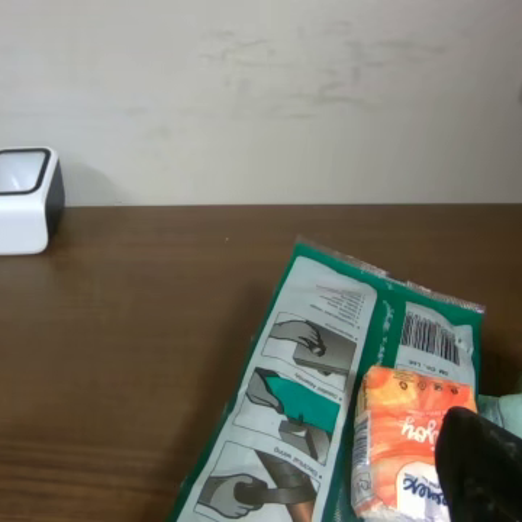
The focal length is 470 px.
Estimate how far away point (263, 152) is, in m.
0.592
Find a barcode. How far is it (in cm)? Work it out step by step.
Location: (427, 335)
Endpoints: (404, 327), (456, 346)
Apparent size = sqrt((456 - 404)**2 + (346 - 327)**2) = 55 px
Physical size ~ 3.4 cm
Depth = focal length * physical size / apparent size = 470 * 3.4 / 55 = 29.1 cm
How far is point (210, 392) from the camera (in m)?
0.334
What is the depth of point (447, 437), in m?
0.091
